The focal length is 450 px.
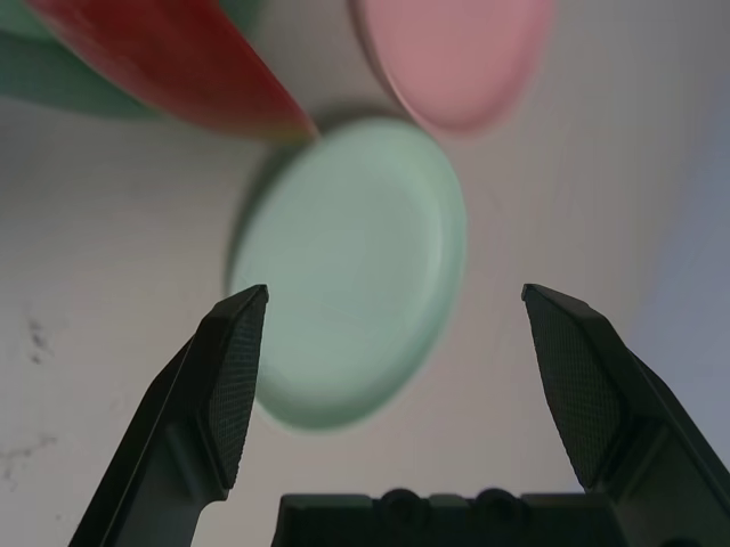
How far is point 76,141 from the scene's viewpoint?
17.3 cm

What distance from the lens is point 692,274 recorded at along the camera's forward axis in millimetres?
633

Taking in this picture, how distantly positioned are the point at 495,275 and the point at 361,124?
0.20m

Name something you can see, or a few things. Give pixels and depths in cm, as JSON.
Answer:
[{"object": "mint green plate", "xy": [354, 261], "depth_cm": 28.1}]

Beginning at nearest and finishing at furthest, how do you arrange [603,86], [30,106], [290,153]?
1. [30,106]
2. [290,153]
3. [603,86]

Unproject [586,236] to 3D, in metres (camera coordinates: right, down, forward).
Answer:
(0.247, -0.040, 0.485)

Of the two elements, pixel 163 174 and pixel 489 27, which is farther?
pixel 489 27

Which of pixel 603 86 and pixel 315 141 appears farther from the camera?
pixel 603 86

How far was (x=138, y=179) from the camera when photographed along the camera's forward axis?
7.52 inches

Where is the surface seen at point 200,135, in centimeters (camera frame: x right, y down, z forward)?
(-7.2, -6.2, 20.2)

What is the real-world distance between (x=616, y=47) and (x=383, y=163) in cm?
29.7

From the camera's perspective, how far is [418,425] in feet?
1.26

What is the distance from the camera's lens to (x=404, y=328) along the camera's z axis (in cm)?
33.1

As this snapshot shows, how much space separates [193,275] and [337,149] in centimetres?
10.3

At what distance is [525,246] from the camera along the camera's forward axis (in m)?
0.41

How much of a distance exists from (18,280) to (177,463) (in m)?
0.14

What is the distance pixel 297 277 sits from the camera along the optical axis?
10.11 inches

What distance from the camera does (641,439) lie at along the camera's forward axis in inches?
3.04
